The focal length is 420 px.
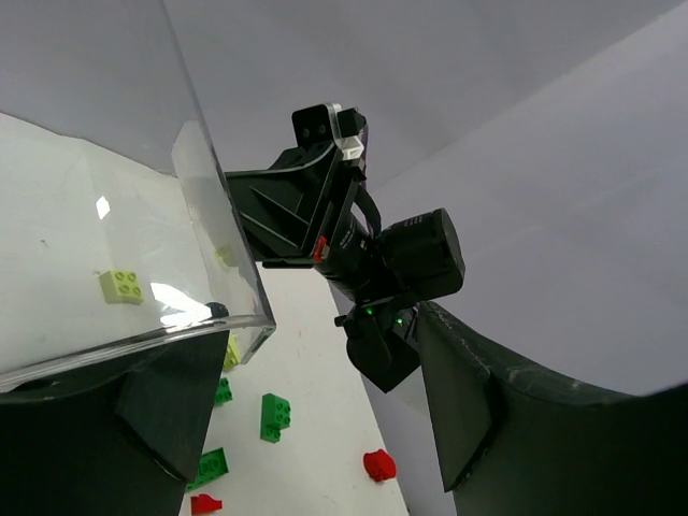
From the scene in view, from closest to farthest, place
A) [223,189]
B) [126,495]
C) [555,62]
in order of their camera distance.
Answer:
[126,495]
[223,189]
[555,62]

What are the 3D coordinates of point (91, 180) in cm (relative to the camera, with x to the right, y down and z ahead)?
(-32.5, -10.9, 55.8)

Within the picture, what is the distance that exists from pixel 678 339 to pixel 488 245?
13.36 inches

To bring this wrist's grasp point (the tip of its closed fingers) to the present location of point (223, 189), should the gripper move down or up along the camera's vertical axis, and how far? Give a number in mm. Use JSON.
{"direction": "up", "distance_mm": 59}

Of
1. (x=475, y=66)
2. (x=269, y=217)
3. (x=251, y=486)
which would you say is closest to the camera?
(x=269, y=217)

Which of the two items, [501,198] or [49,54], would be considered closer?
[49,54]

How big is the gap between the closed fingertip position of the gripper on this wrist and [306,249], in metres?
0.146

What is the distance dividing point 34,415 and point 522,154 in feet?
2.969

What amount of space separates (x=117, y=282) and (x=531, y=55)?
73.4cm

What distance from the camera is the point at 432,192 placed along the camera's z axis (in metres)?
0.918

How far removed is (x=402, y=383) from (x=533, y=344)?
505mm

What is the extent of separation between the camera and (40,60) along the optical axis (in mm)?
452

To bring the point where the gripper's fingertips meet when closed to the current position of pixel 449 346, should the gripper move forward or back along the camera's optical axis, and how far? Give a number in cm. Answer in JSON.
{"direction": "back", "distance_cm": 4.4}

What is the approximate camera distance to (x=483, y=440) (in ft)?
0.269

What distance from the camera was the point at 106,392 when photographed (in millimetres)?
73

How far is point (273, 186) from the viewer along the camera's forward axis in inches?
11.54

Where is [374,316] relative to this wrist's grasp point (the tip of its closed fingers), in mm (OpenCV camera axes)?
(39, 30, 217)

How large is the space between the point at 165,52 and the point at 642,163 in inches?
30.30

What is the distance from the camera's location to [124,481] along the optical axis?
79mm

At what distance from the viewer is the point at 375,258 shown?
1.220ft

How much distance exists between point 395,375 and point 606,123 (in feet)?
2.213

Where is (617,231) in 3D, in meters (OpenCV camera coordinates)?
(0.493, -0.053, 0.731)

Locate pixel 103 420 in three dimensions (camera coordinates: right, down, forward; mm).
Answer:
(-40, 27, 72)

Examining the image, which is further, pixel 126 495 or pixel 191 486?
pixel 191 486

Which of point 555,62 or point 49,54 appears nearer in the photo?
point 49,54

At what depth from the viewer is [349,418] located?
80.0 cm

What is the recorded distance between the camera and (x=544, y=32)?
2.175ft
